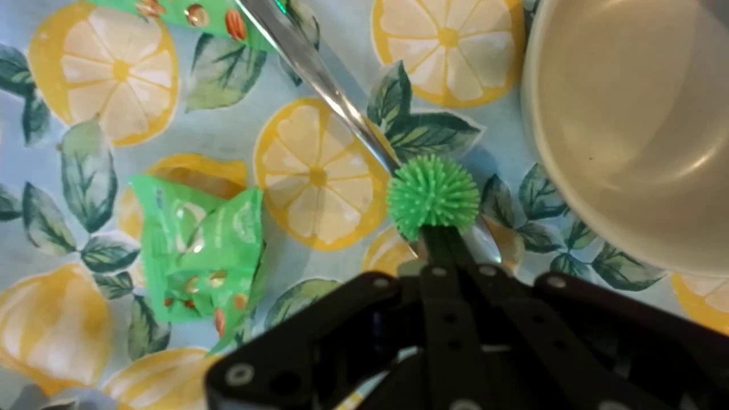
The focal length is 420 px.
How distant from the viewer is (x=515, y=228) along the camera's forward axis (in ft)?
0.711

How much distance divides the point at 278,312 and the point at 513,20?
19.3 cm

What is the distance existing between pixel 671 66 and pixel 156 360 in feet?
0.997

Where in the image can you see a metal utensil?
(342, 106)

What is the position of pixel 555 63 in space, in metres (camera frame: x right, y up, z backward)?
(0.091, 0.069, -0.201)

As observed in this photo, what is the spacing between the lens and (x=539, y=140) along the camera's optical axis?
0.489 feet

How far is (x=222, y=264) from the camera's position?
0.193 metres

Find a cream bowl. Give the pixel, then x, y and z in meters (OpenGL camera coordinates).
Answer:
(621, 114), at (0.124, 0.044, -0.204)

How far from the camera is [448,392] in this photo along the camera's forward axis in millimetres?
73

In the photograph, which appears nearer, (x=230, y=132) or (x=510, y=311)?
(x=510, y=311)

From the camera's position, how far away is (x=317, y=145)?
220 millimetres

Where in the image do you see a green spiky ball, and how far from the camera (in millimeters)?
[431,196], 170 millimeters

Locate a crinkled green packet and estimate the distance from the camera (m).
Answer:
(196, 256), 0.189 m

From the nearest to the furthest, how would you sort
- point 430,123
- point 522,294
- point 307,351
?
1. point 307,351
2. point 522,294
3. point 430,123

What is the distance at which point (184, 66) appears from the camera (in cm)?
21.9

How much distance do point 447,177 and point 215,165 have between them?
12.5cm

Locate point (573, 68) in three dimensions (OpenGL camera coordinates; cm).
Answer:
(10.0, 6.6, -20.2)

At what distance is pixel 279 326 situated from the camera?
0.332 ft

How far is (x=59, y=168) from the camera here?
0.745 ft

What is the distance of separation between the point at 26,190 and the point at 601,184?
30.4 cm

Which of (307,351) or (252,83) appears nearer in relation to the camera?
(307,351)
